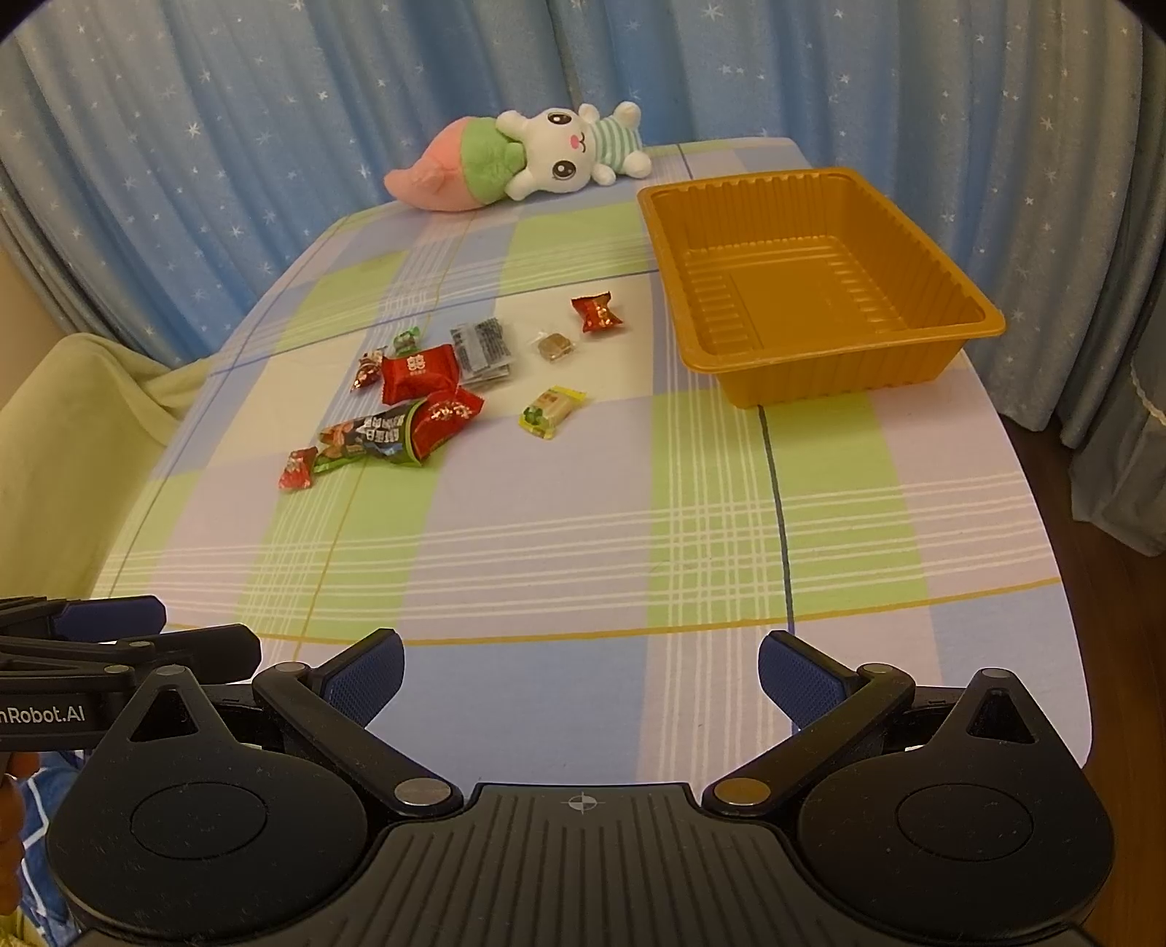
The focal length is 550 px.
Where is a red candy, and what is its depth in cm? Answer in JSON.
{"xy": [423, 373], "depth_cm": 42.0}
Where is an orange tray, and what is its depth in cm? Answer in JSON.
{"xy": [799, 284], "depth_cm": 41.3}
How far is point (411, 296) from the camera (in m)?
0.554
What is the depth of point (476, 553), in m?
0.327
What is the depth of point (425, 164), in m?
0.593
